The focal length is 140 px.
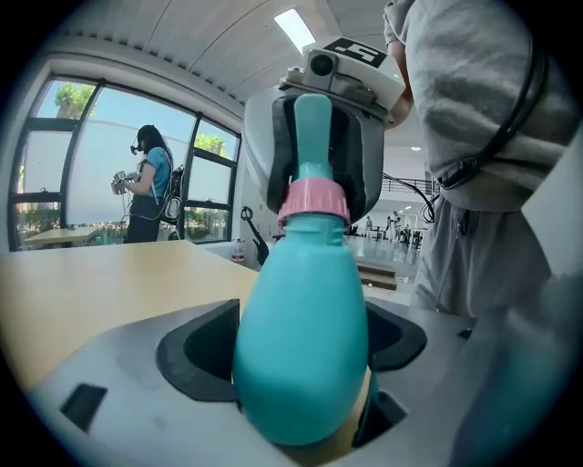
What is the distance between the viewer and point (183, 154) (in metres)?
1.543

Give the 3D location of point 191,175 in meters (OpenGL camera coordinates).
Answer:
(-1.583, 0.920, -1.727)

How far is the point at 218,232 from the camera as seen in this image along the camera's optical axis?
2.354 metres

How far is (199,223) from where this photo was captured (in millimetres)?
2013

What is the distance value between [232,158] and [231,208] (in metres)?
0.973

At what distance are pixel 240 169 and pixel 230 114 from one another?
0.976 m

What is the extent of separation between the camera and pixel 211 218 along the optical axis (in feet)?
7.191

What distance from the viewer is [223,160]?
2108 mm

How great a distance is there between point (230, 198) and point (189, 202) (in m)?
0.769

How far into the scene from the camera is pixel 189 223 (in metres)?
1.854

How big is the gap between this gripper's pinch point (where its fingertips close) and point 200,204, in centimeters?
246.8

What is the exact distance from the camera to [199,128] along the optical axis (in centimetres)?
159.8

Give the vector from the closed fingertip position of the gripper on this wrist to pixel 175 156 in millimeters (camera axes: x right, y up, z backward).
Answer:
(-1733, 1196, -1340)

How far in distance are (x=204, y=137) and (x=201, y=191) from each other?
0.929 m

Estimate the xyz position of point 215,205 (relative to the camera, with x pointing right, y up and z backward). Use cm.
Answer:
(-138.7, 51.8, -218.5)

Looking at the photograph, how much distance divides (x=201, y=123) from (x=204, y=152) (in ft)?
1.707

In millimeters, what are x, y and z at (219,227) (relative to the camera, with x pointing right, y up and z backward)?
(-1398, 140, -2353)

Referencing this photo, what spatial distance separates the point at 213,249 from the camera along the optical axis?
200.7 cm

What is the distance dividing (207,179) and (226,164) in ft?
1.515

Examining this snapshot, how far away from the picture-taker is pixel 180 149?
1484 millimetres
